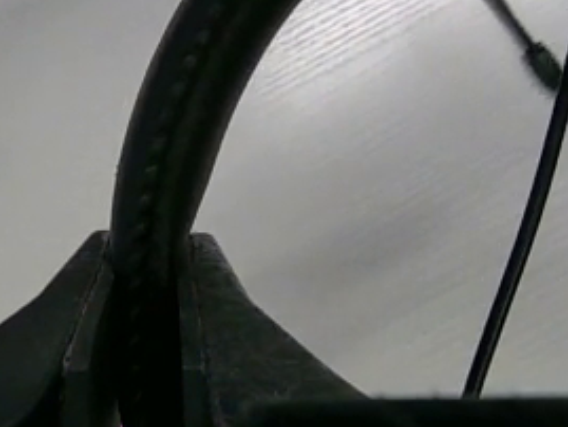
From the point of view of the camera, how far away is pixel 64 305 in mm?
104

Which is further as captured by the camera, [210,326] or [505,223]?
[505,223]

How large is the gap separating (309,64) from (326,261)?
0.086 metres

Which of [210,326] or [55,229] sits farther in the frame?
[55,229]

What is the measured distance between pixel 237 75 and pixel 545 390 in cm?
27.3

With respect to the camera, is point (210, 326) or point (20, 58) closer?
point (210, 326)

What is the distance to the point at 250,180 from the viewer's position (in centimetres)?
36.1

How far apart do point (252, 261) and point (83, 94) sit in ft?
0.353

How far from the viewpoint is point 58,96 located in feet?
1.208

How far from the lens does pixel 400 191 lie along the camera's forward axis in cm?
35.7

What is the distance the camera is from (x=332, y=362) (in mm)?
354

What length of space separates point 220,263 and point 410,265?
23.8 cm

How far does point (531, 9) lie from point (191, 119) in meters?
0.281

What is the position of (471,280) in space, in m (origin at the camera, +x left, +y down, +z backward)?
(-0.076, 0.027, -0.353)

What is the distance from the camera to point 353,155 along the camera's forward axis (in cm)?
35.9

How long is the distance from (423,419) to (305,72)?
0.337 metres

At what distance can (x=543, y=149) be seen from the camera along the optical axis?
353 mm

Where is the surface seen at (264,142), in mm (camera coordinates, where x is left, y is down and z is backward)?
(9, -31, -362)

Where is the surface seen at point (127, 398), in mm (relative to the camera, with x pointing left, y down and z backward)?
(22, 26, -118)

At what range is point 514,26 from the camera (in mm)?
360

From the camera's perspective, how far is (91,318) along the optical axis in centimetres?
10.0
